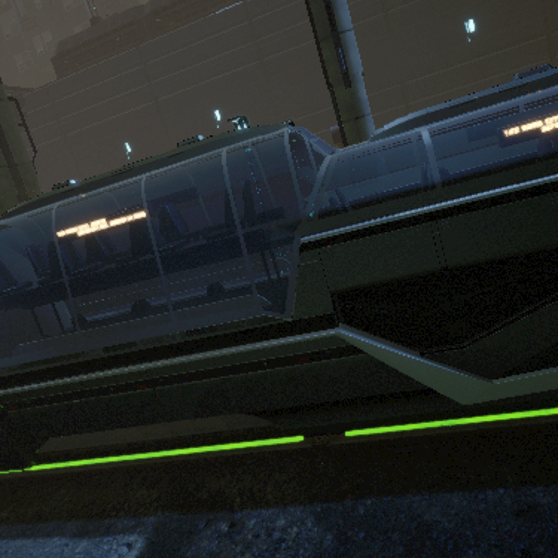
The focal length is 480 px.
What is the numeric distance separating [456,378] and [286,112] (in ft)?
63.3

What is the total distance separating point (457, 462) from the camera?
8.24 metres

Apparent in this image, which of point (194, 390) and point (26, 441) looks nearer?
point (194, 390)

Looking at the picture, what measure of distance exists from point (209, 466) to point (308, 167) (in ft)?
56.8

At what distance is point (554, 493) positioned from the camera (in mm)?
7184

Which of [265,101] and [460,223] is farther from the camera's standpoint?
[265,101]

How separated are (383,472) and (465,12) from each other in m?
20.6

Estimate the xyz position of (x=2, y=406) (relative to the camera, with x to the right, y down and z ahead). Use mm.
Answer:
(-5664, 2601, 9361)

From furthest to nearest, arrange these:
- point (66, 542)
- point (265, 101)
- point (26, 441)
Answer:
point (265, 101)
point (26, 441)
point (66, 542)

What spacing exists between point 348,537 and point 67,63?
26.9 meters

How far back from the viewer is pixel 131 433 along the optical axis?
413 inches

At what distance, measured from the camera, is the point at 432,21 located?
21388 mm

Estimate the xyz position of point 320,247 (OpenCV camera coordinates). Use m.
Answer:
(0.57, -0.46, 6.95)

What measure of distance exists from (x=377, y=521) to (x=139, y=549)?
158 inches

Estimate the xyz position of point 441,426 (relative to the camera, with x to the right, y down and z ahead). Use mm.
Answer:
(2844, 2610, 8892)

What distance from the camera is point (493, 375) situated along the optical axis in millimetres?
7179

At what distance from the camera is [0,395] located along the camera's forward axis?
29.0ft

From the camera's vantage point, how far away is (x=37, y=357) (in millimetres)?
8310

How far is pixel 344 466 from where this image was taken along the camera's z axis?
29.0 ft

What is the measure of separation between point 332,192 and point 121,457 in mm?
17336

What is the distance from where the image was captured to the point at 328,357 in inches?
294

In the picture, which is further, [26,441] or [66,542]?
[26,441]

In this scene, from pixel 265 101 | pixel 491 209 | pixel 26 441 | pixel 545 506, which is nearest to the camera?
pixel 491 209
